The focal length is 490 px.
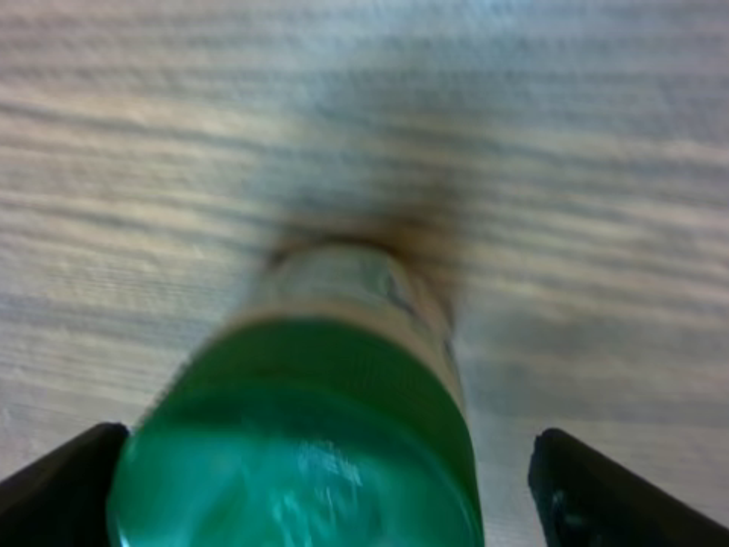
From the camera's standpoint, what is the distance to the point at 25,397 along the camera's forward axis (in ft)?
0.593

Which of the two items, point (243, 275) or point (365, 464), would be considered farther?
point (243, 275)

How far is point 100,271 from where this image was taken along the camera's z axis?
16.1 centimetres

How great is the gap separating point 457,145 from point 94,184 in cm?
11.3

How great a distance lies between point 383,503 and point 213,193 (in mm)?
111

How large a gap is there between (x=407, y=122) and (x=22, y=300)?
0.147 m

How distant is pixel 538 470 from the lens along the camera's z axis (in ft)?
0.311

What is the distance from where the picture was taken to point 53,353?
0.569 feet

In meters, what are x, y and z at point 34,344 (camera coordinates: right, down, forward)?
(-0.121, 0.026, 0.173)

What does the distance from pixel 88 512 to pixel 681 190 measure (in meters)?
0.158

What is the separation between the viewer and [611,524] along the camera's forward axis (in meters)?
0.071

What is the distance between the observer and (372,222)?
0.149 m

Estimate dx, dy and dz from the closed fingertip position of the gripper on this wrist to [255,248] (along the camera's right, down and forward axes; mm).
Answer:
(-28, -42, 60)

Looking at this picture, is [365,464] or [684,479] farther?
[684,479]

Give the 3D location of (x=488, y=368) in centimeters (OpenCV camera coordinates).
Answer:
(3.9, 3.0, 16.0)

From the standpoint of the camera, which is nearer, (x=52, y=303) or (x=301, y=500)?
(x=301, y=500)

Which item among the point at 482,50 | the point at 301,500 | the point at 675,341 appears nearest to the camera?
the point at 301,500

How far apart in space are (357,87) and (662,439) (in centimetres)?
14.5

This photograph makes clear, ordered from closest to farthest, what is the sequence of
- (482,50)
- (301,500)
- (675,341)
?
1. (301,500)
2. (482,50)
3. (675,341)

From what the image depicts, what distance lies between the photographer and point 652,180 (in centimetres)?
13.9

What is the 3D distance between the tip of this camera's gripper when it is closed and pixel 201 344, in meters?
0.088

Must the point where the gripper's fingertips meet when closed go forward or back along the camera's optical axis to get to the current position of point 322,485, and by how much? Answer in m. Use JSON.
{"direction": "back", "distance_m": 0.028}

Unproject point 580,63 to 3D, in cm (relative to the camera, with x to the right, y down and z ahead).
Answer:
(5.6, -5.5, 13.1)

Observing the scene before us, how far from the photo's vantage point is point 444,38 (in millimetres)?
132

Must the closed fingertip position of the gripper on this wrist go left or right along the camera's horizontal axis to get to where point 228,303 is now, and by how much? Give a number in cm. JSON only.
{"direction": "left", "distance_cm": 3.9}

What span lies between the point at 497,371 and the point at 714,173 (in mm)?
81

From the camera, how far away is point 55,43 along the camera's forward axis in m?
0.140
